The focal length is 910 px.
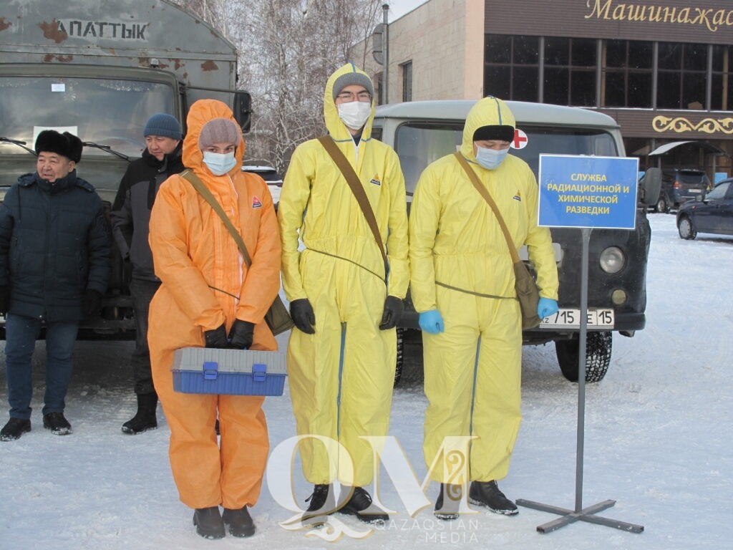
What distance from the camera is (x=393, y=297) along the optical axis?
4.16 metres

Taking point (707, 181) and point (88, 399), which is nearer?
point (88, 399)

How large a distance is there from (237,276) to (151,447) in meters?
1.80

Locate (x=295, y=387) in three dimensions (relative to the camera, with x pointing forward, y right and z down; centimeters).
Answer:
(418, -33, 51)

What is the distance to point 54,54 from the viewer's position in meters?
7.55

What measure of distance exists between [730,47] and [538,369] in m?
37.7

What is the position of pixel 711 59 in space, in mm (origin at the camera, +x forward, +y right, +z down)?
(40406, 15256, -9553)

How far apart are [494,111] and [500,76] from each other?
115 ft

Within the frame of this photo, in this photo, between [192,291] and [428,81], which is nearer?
[192,291]

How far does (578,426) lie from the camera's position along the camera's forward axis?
4.34 metres

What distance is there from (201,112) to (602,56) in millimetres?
38069

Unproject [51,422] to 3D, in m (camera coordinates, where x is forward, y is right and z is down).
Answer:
(5.57, -1.92, 0.90)

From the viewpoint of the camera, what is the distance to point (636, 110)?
39812 millimetres

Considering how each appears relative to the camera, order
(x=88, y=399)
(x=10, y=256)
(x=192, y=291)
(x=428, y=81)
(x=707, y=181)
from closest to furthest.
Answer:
(x=192, y=291)
(x=10, y=256)
(x=88, y=399)
(x=707, y=181)
(x=428, y=81)

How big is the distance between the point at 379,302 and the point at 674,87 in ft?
130

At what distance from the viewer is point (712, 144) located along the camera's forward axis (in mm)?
41625

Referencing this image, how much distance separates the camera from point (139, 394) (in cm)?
569

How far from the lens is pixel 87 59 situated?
7.54m

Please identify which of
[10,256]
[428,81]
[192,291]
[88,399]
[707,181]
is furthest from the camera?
[428,81]

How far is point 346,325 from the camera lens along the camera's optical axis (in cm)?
411

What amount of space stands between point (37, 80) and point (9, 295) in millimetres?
2211

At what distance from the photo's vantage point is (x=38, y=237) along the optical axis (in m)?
5.47

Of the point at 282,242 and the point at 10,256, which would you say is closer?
the point at 282,242
